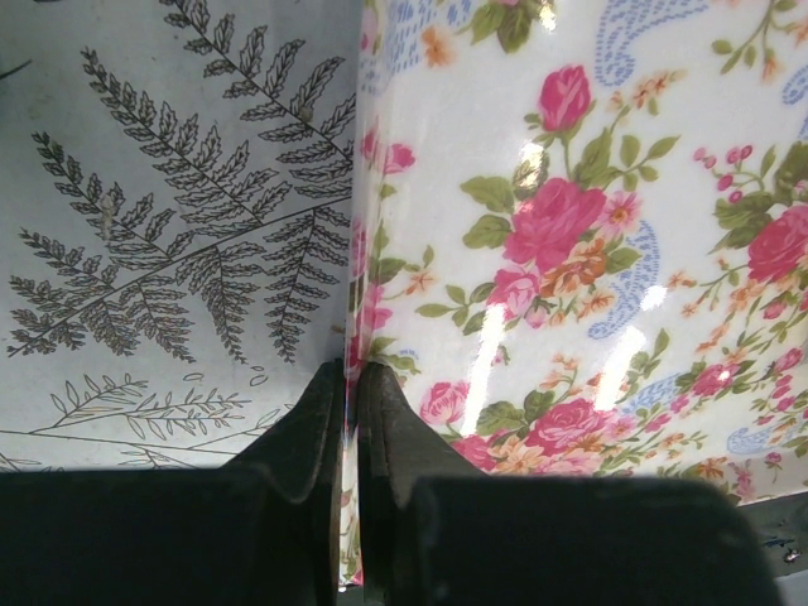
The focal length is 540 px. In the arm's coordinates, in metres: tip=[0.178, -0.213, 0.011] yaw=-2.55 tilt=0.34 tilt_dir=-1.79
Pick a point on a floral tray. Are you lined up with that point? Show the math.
Floral tray: at (357, 303)
Spot straight below the gripper: (356, 372)
Offset right in the picture ≈ 0.000 m
Offset up in the picture ≈ 0.025 m
Picture right, in the arm's axes = (cos(yaw), sin(yaw)) = (cos(-2.55), sin(-2.55)) = (-0.830, -0.558)
Picture up, in the arm's axes = (-sin(yaw), cos(yaw)) = (0.558, -0.830)
Move = offset right * picture right + offset up * picture up = 0.000 * (-0.830, -0.558) + 0.025 * (0.558, -0.830) = (0.014, -0.021) m
Target = tip + move = (0.178, -0.213) + (0.014, -0.021) = (0.192, -0.234) m
Length of the move = sqrt(0.014^2 + (-0.021)^2) = 0.025 m
Lined up (within 0.02 m)? 0.025 >= 0.02, so no
